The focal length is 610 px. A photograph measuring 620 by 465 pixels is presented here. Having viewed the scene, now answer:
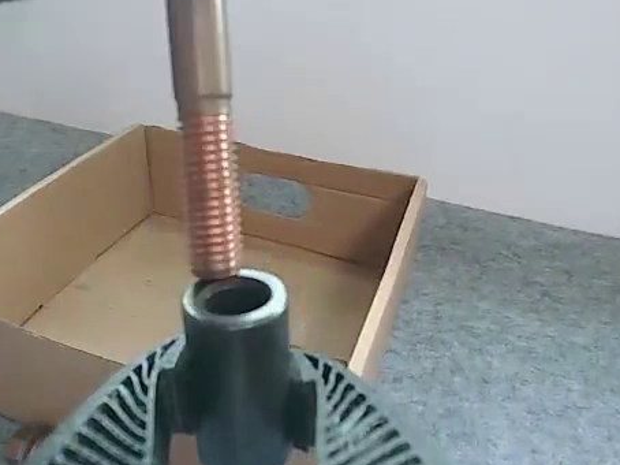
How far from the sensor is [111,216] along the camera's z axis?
1.279 ft

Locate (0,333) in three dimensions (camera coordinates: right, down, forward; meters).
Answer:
(-0.123, 0.040, 0.247)

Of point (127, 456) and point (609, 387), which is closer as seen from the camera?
point (127, 456)

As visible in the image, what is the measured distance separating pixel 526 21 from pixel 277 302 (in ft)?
1.14

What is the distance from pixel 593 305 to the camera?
370 mm

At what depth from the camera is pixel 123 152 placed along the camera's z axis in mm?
388

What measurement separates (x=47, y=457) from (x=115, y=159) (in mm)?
313

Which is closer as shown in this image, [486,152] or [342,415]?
[342,415]

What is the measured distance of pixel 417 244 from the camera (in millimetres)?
422

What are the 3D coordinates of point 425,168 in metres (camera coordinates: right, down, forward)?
(0.087, -0.048, 0.464)

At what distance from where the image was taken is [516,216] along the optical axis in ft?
1.50

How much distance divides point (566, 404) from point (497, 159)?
7.66 inches

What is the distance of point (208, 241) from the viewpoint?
0.369ft

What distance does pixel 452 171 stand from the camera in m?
0.46

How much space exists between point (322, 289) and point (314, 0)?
0.20m

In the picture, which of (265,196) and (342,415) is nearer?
(342,415)

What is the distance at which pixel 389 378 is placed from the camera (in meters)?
0.31
